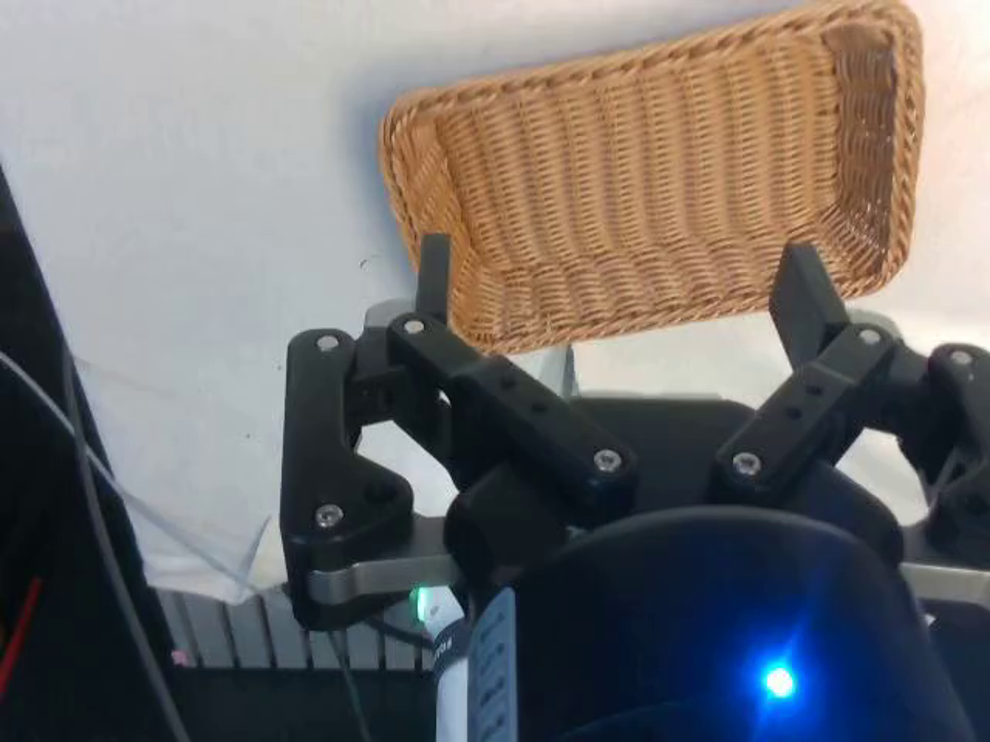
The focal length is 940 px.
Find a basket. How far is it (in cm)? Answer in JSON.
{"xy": [624, 192], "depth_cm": 60.1}
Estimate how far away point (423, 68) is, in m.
0.557
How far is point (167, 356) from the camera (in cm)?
72.2
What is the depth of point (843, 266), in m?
0.602
